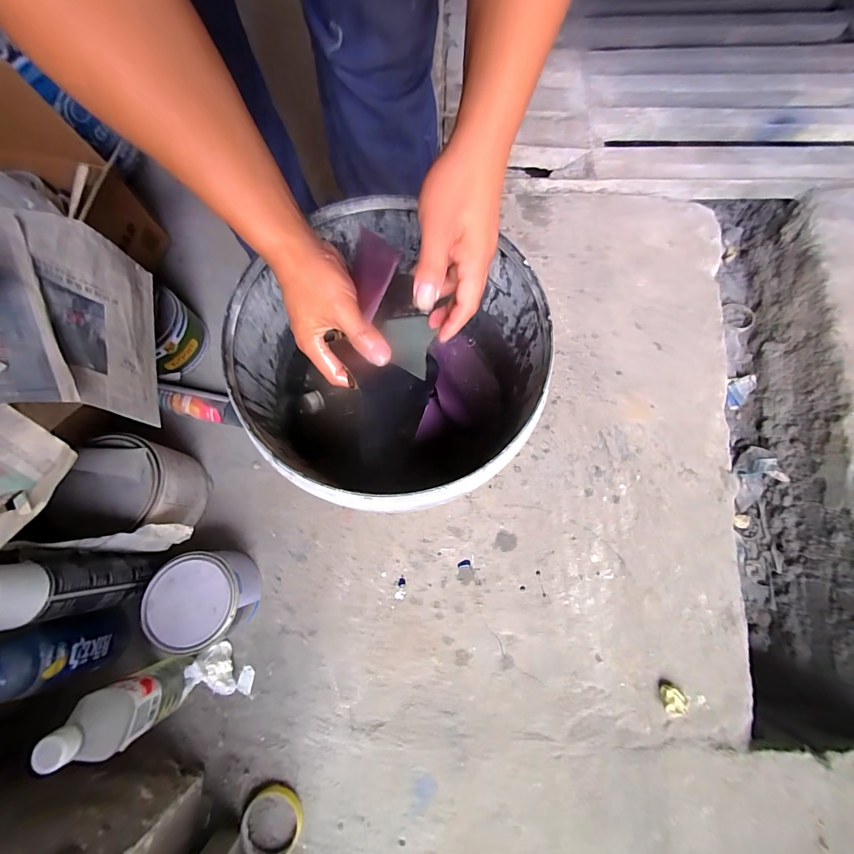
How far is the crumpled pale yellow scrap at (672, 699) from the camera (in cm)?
56.0
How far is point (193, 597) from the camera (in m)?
0.513
